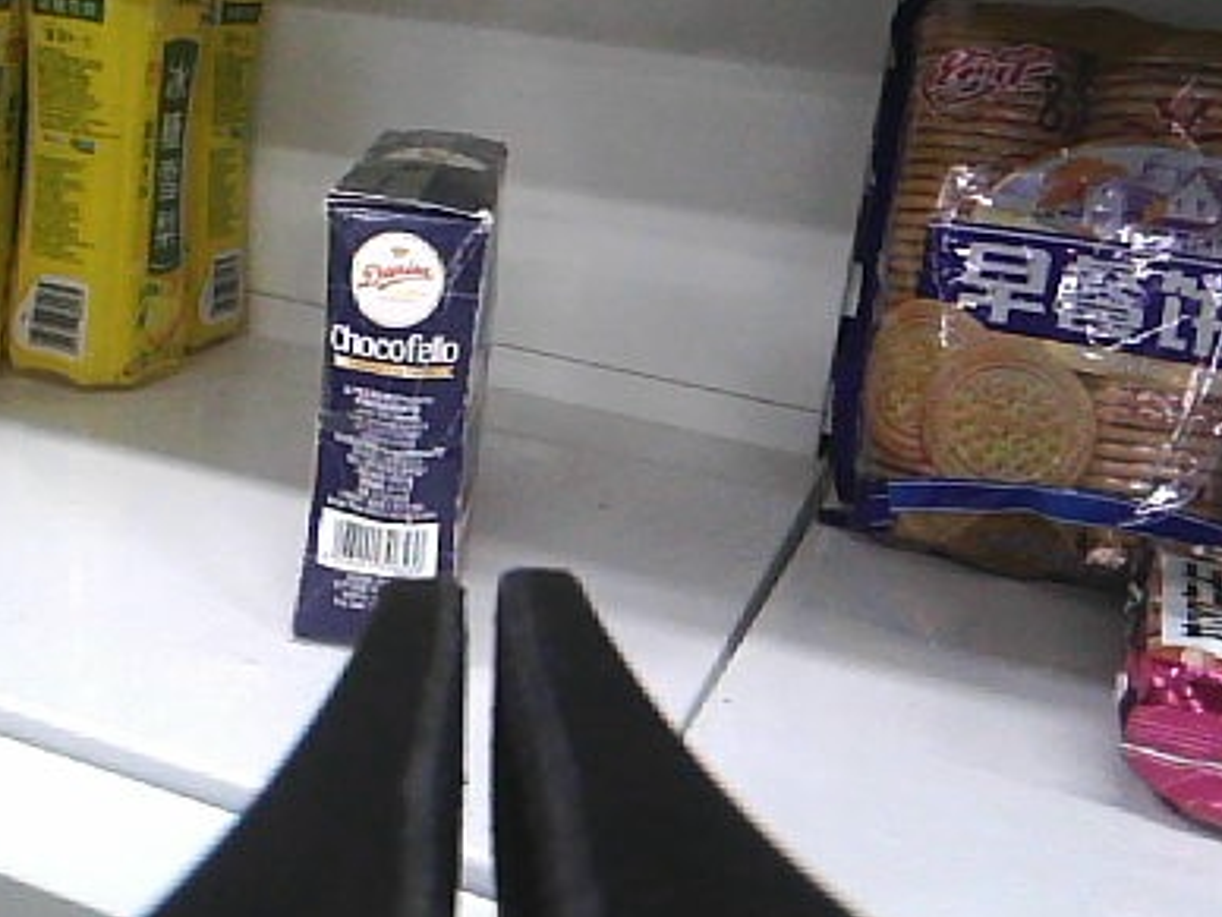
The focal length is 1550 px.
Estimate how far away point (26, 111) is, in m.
0.592
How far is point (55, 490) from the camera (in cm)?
50.0
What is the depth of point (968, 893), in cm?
31.8
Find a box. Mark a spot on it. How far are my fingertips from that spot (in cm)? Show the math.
Where the fingertips would meet: pixel (473, 690), depth ≈ 12.0 cm
Box: pixel (414, 209), depth ≈ 38.4 cm
Forward = object depth − fingertip depth = 38.4 − 12.0 = 26.4 cm
Right of the fingertips ≈ -1.5 cm
Down from the fingertips ≈ -5.3 cm
Distance = √(forward² + right² + down²) = √(26.4² + (-1.5)² + (-5.3)²) = 27.0 cm
